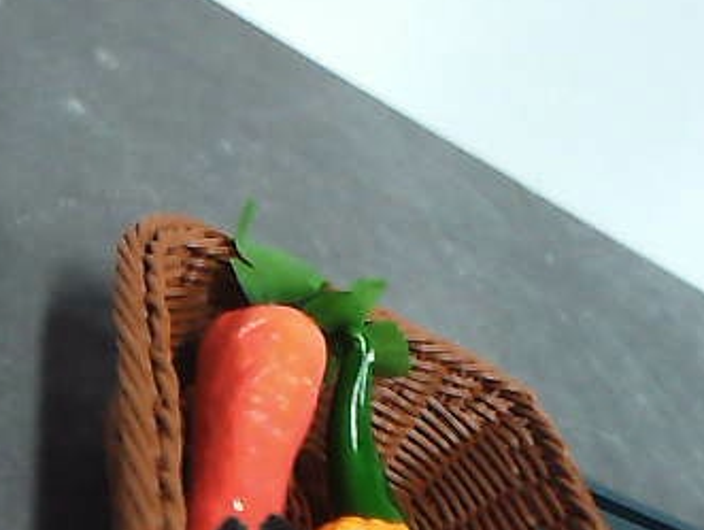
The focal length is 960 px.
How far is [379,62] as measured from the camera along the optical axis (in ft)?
2.668

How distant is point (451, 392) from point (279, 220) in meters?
0.181

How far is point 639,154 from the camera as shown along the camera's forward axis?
3.040 feet

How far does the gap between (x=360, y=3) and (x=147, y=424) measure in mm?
600

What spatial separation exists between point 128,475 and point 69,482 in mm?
79

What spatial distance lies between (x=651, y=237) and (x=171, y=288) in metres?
0.771

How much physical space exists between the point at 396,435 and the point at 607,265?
55.8 cm

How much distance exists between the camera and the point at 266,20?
770 millimetres

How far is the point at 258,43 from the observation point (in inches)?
28.96

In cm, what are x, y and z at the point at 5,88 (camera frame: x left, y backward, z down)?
(16.2, -44.4, -8.3)

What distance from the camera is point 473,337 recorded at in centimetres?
58.2

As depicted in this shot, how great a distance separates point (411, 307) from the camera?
1.826 feet

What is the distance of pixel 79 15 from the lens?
0.562 metres

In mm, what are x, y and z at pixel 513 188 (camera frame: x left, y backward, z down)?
(-145, -891, -69)

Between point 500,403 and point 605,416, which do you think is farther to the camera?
point 605,416

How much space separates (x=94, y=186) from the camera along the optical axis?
431 millimetres

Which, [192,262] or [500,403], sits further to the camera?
[500,403]

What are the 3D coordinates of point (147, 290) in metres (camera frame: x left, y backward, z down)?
(0.059, -0.276, 0.007)

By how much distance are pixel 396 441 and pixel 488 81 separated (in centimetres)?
52.4

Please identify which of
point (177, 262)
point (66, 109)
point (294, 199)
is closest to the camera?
point (177, 262)

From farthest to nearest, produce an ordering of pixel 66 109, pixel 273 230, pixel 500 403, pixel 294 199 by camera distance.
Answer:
pixel 294 199 → pixel 273 230 → pixel 66 109 → pixel 500 403

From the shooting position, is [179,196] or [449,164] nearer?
[179,196]

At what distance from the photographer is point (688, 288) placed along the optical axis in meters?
1.032
